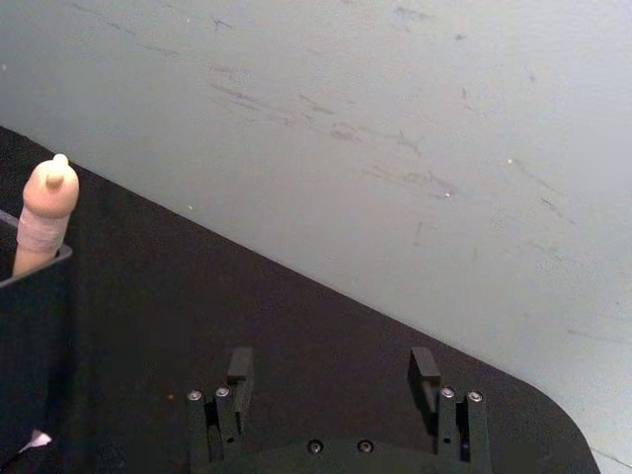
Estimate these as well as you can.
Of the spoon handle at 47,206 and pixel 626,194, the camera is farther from pixel 626,194.
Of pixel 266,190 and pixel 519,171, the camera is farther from pixel 266,190.
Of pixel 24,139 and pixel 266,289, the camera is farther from pixel 24,139.
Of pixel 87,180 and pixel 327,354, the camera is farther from pixel 87,180.
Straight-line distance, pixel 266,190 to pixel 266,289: 0.114 m.
